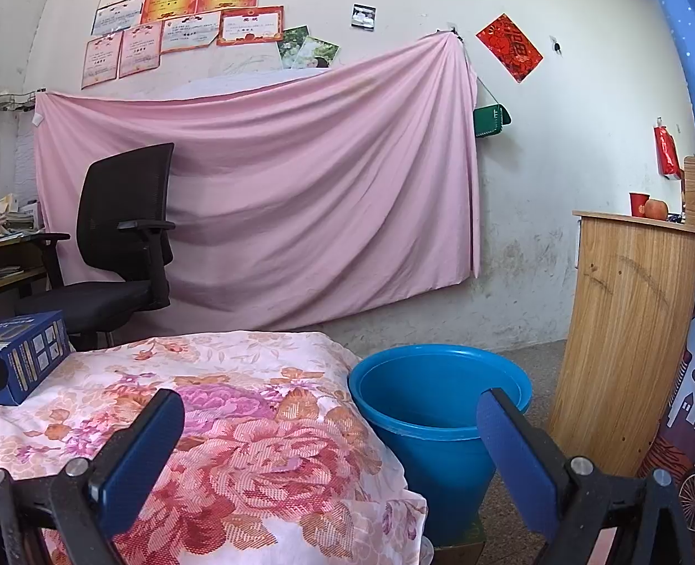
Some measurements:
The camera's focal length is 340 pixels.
The z-distance from the camera to the spot at pixel <434, 96> is 1.22 m.
The spot at pixel <214, 192> sits 1.15 m from the camera.
Along the depth axis, the spot at pixel <227, 36> lies beyond the spot at pixel <433, 422> by 0.50 m.
Looking through the camera, the spot at pixel <518, 312> is about 1.54 m away.
The z-distance from the camera to the spot at pixel <255, 84> is 1.12 m.
Relative to the camera, the spot at pixel <166, 132> sits at a depth of 1.04 m.
